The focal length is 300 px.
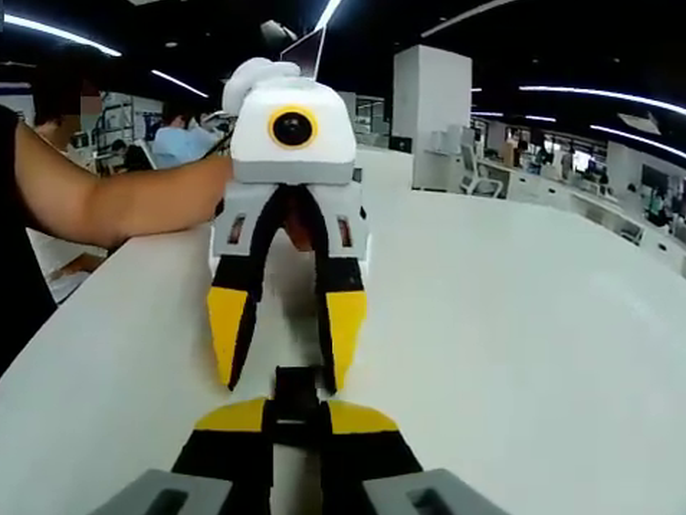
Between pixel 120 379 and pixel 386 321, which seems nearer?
pixel 120 379

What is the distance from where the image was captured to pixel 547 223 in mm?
570

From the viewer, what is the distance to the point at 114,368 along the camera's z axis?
0.129 m

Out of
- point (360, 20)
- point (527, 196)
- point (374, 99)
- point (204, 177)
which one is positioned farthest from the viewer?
point (374, 99)

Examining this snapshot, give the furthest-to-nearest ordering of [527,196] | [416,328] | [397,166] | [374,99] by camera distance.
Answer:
1. [374,99]
2. [527,196]
3. [397,166]
4. [416,328]

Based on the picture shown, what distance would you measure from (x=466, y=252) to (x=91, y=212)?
462 mm

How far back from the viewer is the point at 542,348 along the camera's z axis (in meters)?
0.193

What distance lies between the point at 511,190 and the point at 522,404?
122.57 inches

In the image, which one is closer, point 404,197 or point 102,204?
point 102,204

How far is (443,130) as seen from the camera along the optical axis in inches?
175.50

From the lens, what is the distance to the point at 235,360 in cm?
14.0

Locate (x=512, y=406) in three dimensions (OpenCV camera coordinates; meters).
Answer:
(0.107, 0.087, 0.148)

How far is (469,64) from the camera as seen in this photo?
409.1 centimetres

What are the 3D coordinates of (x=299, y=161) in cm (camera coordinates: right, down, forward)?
(-2.4, -5.6, 17.1)

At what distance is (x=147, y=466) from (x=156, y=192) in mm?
299

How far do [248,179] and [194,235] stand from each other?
198 millimetres

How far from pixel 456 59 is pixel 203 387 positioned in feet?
18.259

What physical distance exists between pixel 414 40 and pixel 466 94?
1.215 m

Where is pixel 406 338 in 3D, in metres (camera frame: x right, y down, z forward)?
(0.044, 0.054, 0.198)

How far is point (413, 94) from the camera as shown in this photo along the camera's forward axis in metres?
4.369

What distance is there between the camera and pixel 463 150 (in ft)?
10.636

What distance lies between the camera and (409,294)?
251 mm
